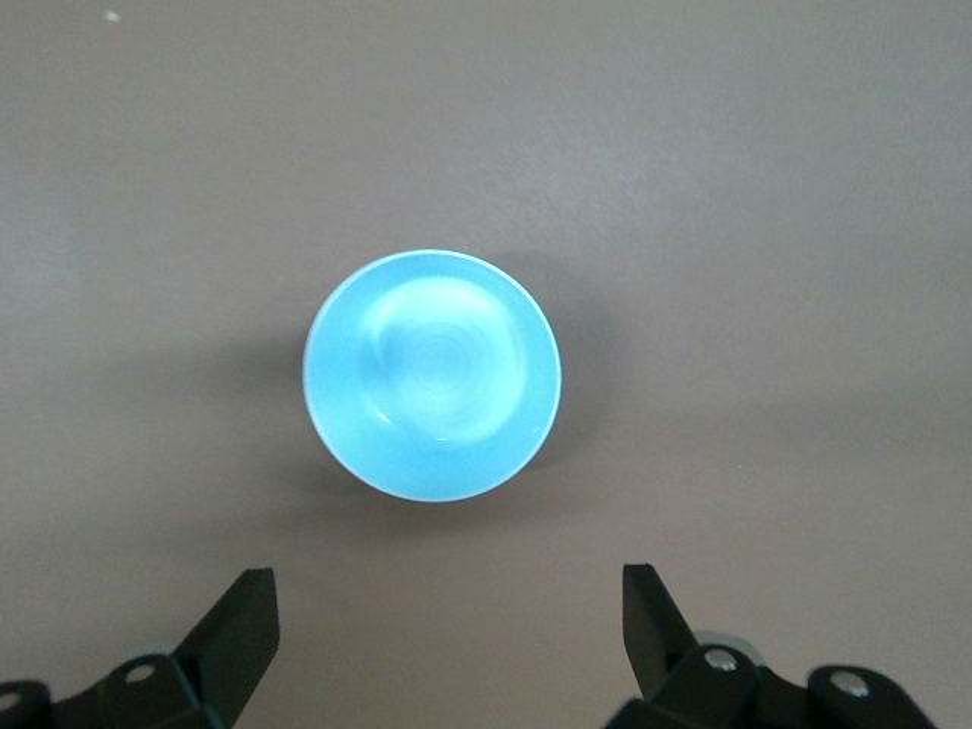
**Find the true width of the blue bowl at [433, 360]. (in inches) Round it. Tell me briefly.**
About 5in across.

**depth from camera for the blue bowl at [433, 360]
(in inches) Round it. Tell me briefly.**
The blue bowl at [433, 360] sits about 13in away.

